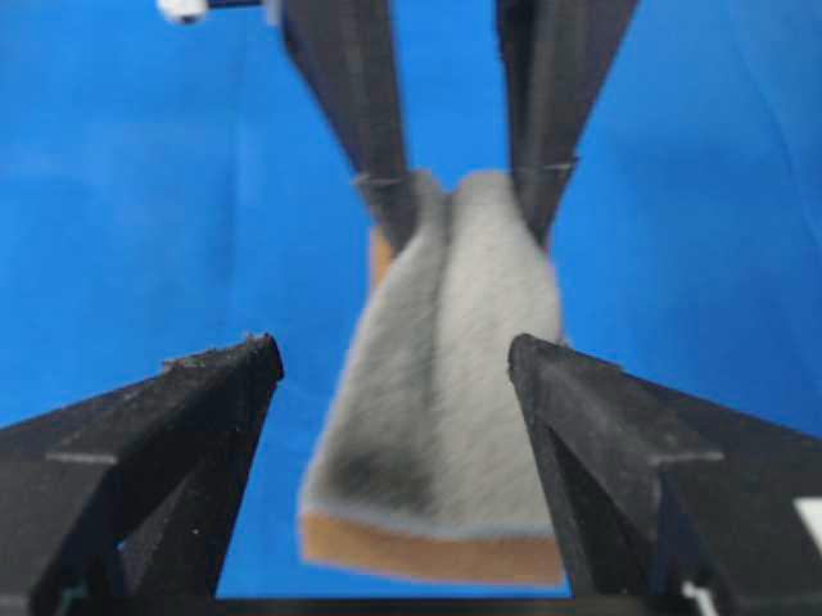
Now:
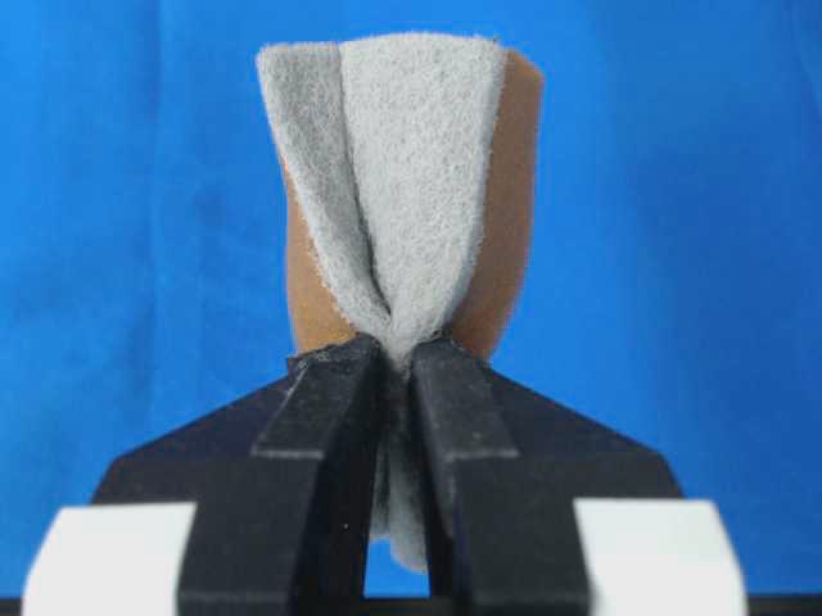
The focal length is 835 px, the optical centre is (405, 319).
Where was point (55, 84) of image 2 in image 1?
[144, 252]
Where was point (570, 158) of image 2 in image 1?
[603, 312]
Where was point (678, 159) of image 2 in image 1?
[702, 312]
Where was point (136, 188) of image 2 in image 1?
[213, 342]
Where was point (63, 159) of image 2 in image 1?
[149, 318]
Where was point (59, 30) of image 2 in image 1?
[149, 207]
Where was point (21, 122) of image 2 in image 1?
[113, 286]
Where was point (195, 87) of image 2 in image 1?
[266, 254]
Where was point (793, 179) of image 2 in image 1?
[810, 328]
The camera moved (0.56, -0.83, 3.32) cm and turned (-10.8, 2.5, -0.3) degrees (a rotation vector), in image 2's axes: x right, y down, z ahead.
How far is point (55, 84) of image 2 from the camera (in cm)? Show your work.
Same point in image 1: (144, 252)
Lens distortion: small
Corrected for the turn = (144, 252) rotated by (10.8, -2.5, 0.3) degrees = (94, 85)
Parallax in x = 94 - 55 = 39 px
Pixels from centre = 94 - 405 = -311 px
Depth = (focal length * move right - pixels from centre * move ahead) / parallax = (835 * 0.56 - (-311) * 3.32) / 39 = (467.6 - (-1032.52)) / 39 = 1500.12 / 39 = 38.5 cm
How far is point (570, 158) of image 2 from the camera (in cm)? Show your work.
Same point in image 1: (603, 312)
Lens distortion: small
Corrected for the turn = (603, 312) rotated by (10.8, -2.5, 0.3) degrees = (569, 154)
Parallax in y = 154 - 158 = -4 px, too small to triangulate
Estimated depth ~ 35.7 cm
